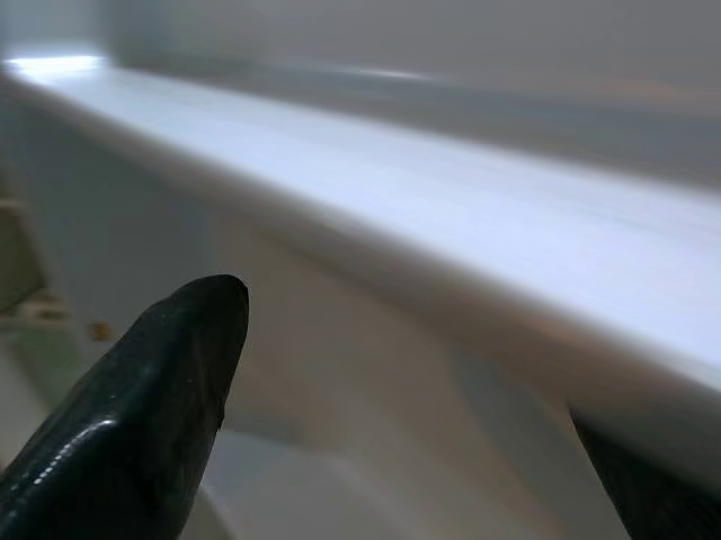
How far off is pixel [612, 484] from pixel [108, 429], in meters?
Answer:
0.078m.
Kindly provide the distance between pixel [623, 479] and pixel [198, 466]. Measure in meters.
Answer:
0.069m.
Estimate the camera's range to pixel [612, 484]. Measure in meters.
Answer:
0.077m.
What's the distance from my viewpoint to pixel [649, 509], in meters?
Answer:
0.069m.
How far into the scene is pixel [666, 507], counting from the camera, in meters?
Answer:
0.067m.
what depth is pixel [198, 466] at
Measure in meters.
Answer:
0.073m.
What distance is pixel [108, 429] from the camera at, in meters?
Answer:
0.055m.
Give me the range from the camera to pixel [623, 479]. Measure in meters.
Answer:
0.074m.
